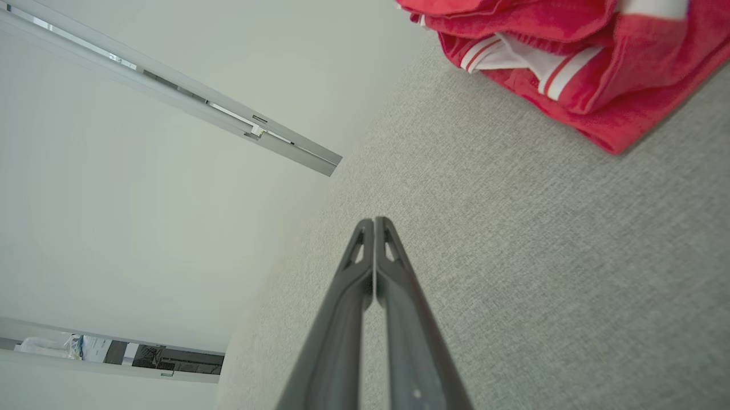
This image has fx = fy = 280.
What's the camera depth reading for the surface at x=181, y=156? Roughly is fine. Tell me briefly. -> 0.72 metres, roughly.
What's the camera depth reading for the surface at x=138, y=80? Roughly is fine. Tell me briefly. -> 0.61 metres, roughly.
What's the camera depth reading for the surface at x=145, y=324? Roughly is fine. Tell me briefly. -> 1.04 metres, roughly.
